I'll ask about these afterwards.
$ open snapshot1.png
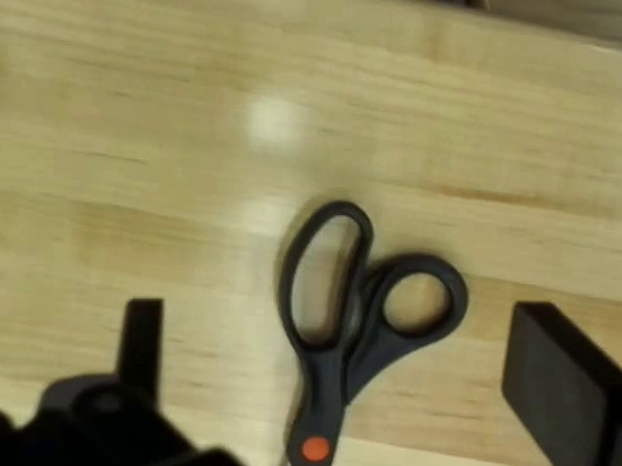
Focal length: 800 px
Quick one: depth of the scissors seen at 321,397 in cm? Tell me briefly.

32.4 cm, roughly.

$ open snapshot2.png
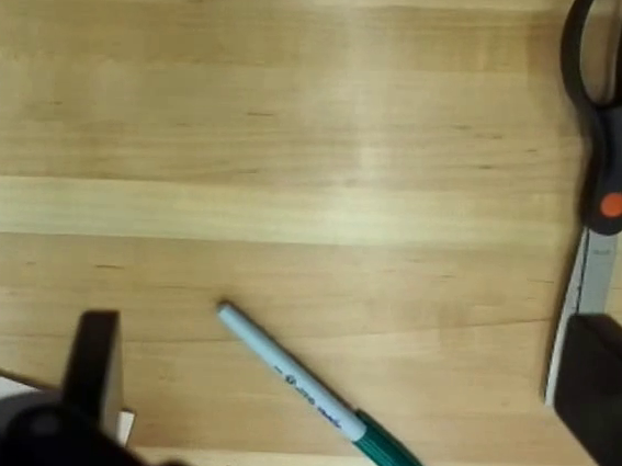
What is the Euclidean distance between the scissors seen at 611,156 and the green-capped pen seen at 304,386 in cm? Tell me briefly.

I'd say 16.7 cm.

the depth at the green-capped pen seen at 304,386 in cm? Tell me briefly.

37.8 cm from the camera.

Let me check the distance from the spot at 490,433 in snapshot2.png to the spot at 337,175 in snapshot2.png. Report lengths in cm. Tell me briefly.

It's about 14.8 cm.

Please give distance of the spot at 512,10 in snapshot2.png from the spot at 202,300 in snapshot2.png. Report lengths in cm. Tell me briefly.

Approximately 18.7 cm.

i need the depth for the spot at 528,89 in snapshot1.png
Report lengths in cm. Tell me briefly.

Roughly 32.8 cm.

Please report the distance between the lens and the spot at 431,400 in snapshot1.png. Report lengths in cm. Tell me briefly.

About 34.7 cm.

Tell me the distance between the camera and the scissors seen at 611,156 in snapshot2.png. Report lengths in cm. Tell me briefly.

Depth: 36.6 cm.

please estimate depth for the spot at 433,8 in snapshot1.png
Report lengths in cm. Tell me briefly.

I'd estimate 31.7 cm.

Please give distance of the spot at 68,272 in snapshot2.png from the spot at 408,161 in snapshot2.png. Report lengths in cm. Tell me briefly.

Approximately 16.4 cm.

